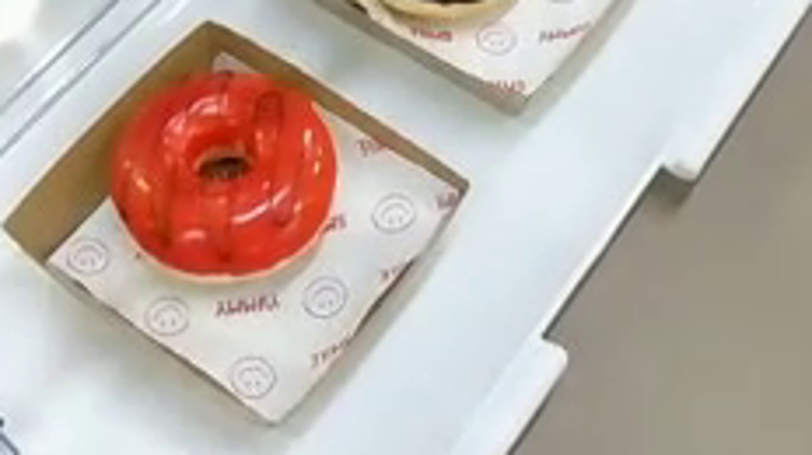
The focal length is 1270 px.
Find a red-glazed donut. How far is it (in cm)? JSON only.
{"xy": [225, 162], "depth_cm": 50.1}
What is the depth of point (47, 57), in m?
0.347
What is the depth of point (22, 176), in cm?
51.1
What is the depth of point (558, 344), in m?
0.512
